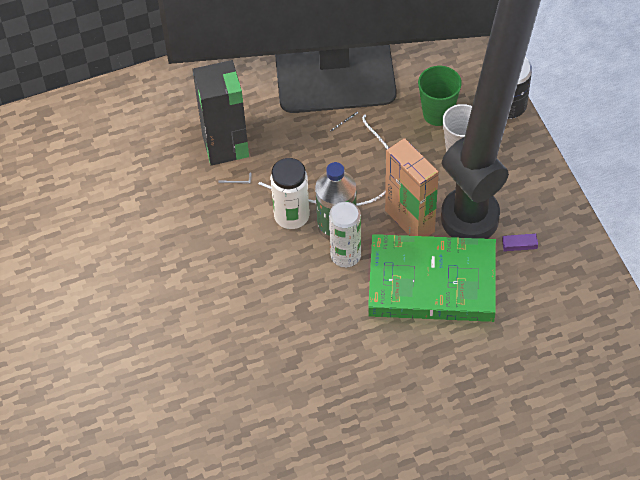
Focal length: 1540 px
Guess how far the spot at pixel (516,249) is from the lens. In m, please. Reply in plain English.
Somewhere near 2.69 m.
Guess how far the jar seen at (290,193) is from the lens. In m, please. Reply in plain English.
Somewhere near 2.63 m.
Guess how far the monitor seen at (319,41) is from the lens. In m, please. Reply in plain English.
Somewhere near 2.83 m.
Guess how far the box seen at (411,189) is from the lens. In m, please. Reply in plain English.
Somewhere near 2.60 m.
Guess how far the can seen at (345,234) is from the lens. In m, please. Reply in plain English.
Somewhere near 2.60 m.
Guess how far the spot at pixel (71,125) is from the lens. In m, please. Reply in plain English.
Somewhere near 2.87 m.
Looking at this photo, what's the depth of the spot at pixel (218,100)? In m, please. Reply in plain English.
Estimated at 2.66 m.
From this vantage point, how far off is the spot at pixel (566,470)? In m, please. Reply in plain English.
Looks like 2.47 m.
